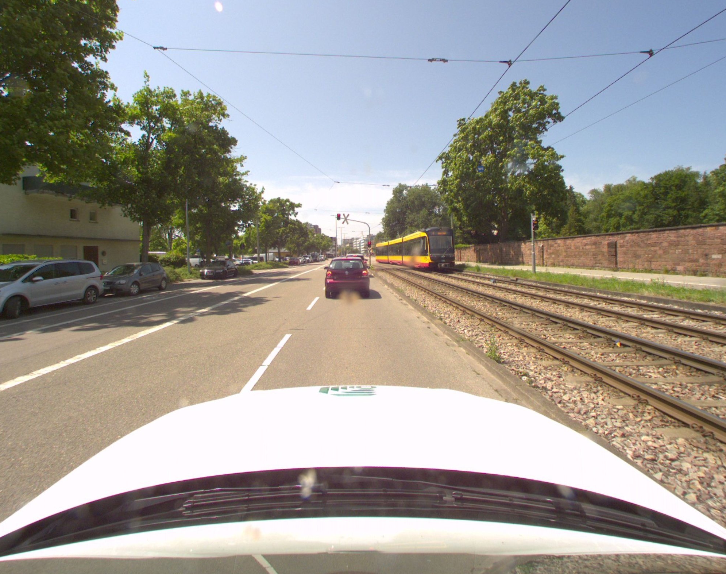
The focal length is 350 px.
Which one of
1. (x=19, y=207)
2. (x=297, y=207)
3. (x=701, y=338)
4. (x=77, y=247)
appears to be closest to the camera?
(x=701, y=338)

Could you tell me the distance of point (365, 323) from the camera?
785 centimetres

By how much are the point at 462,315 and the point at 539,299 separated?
14.3ft

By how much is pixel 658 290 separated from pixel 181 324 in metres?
13.0

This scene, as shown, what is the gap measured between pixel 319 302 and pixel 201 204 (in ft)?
86.9

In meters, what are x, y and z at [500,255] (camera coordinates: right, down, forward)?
(13.09, -3.07, 34.70)

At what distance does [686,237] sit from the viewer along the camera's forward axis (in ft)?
52.2

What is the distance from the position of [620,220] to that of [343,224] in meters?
66.7

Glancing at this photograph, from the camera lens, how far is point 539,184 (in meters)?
29.8

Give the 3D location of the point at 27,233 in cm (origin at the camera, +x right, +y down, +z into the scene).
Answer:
(-2152, -334, 2120)

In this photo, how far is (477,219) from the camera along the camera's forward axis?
35.6m

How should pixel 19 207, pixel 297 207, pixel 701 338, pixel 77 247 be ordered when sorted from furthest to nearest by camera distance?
pixel 297 207 > pixel 77 247 > pixel 19 207 > pixel 701 338

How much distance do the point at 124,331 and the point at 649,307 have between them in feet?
41.0

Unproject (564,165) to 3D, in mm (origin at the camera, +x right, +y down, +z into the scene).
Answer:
(18010, -10908, 32088)

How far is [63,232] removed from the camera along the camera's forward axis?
23504mm

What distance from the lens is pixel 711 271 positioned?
1495cm

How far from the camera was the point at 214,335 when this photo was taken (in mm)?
6876

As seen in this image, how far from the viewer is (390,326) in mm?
7587

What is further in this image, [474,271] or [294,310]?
[474,271]

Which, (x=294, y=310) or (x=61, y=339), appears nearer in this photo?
(x=61, y=339)

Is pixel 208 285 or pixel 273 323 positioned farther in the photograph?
pixel 208 285

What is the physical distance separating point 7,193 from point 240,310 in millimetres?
21477

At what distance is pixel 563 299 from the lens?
10.7 meters
